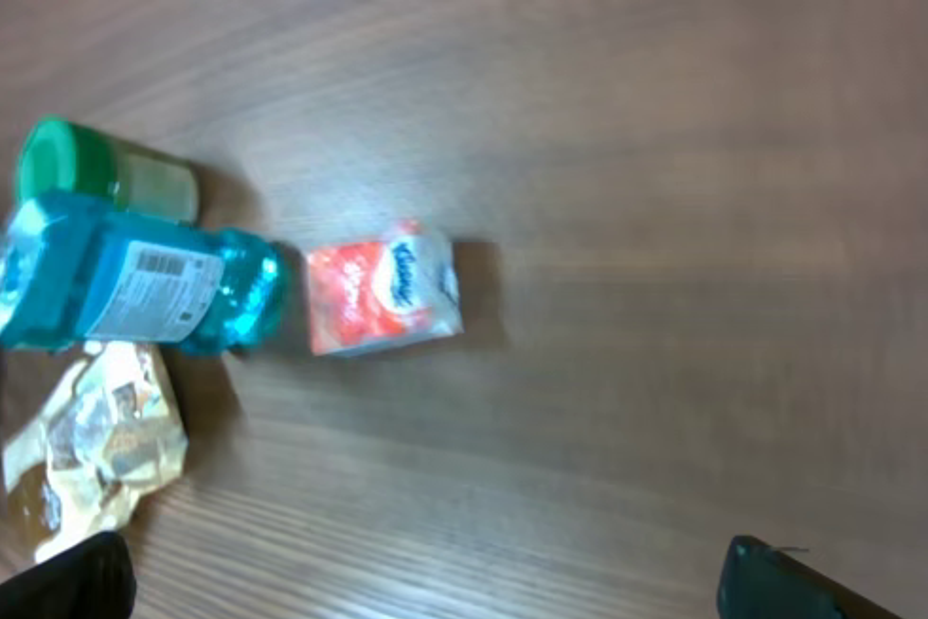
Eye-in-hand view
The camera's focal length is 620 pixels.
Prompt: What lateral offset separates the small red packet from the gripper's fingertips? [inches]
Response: left by 0.8 inches

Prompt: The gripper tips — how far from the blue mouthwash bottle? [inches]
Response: approximately 9.6 inches

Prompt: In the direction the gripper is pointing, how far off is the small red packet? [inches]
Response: approximately 7.4 inches

